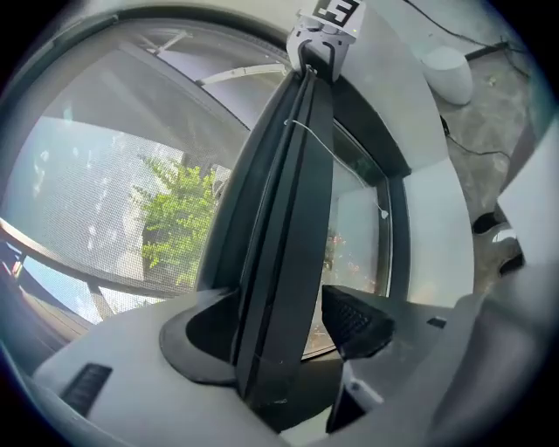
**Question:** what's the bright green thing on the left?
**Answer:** it's a leafy plant, seen through the window.

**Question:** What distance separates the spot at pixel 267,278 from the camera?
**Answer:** Around 9.9 cm.

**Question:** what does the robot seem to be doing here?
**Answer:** maybe opening or closing a window

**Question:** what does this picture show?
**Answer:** a fisheye view from a gripper facing a dark-framed window, with a leafy plant visible through the glass or mesh and a grey floor off to the right.

